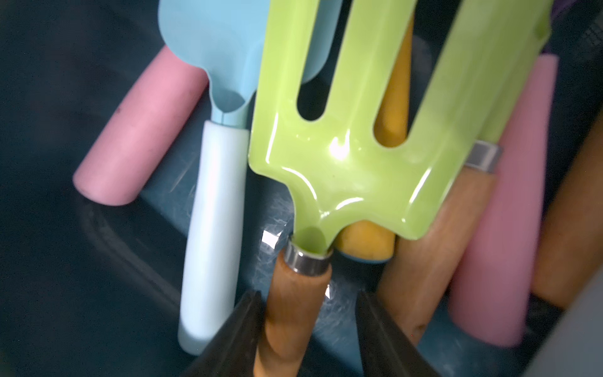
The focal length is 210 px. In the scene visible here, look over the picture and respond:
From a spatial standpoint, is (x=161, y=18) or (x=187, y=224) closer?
(x=161, y=18)

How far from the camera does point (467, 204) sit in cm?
7.5

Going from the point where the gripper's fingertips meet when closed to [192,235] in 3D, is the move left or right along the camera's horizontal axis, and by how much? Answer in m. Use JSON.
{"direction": "left", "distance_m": 0.047}

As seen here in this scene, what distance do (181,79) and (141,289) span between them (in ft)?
0.325

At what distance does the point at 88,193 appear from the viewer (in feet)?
0.311

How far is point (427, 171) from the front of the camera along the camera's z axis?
0.211 ft

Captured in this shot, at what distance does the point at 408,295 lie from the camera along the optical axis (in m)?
0.085

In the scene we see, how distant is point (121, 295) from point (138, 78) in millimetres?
98

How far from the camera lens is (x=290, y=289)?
0.074 m

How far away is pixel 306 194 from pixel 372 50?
0.149 feet

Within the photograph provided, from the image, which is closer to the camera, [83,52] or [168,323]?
[83,52]

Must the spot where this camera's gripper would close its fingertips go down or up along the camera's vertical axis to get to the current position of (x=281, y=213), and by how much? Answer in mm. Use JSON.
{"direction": "up", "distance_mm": 38}

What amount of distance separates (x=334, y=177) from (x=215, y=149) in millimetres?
45

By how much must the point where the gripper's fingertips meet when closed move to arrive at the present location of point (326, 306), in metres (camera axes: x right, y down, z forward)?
(0.012, 0.010, 0.021)

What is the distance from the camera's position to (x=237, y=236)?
3.56 inches

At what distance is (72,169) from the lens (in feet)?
0.324

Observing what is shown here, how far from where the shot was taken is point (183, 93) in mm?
92

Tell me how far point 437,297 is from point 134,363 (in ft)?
0.429

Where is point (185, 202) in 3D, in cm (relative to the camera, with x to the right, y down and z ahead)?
(-6.5, 0.8, 11.6)

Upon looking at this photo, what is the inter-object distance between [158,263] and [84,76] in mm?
88

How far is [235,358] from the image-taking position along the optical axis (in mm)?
64

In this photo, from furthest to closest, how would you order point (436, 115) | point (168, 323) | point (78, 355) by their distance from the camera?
point (168, 323)
point (78, 355)
point (436, 115)

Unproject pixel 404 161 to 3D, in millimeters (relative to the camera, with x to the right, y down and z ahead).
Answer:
(31, -7, 65)

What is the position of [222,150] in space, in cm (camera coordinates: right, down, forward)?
(-3.0, -1.3, 7.9)

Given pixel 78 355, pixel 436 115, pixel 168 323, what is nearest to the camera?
pixel 436 115

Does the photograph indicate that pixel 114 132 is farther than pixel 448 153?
Yes

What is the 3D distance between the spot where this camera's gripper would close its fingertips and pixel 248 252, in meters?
0.041
